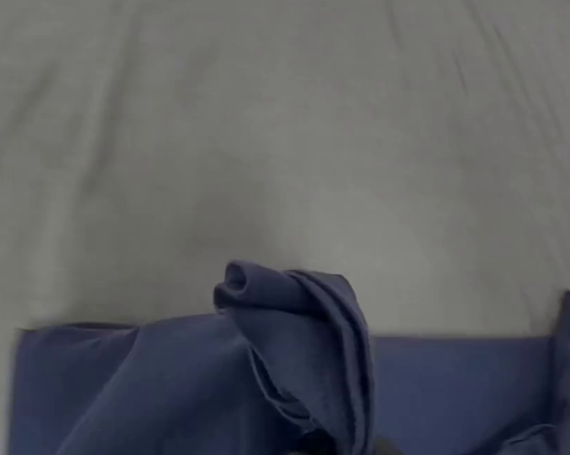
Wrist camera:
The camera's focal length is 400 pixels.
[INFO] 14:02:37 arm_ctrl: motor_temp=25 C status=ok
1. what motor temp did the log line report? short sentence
The log reports a motor temperature of 25 C.
2. depth from camera for point (152, 72)
25.8 centimetres
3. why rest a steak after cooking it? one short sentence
Resting lets the juices settle back into the meat so less runs out when you cut it.
4. Checking: how far is the point at pixel (482, 421) from my camera right now?
17.3 centimetres
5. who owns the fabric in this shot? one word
Unknown
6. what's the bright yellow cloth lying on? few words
Cloth is blue, on grey fabric
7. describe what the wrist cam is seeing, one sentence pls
A piece of blue fabric, bunched up and folded over near the middle, lies on a lightly wrinkled grey cloth surface.
